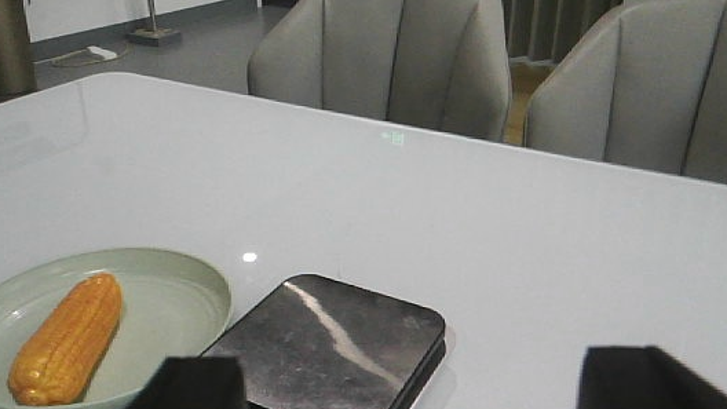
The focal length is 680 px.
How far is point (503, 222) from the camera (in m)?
0.711
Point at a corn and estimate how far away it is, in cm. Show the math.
Location: (53, 368)
Opposite edges: (41, 326), (99, 357)
Size in the image = sqrt((99 - 41)^2 + (357 - 326)^2) = 66 px
Physical size: about 4.3 cm
Depth = focal length * physical size / size in the image = 680 * 4.3 / 66 = 44.3 cm
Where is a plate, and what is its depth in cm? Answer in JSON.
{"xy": [175, 296], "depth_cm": 56.2}
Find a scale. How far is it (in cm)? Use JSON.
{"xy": [338, 358], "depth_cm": 44.9}
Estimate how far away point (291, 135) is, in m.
0.912
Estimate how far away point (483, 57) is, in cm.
112.3
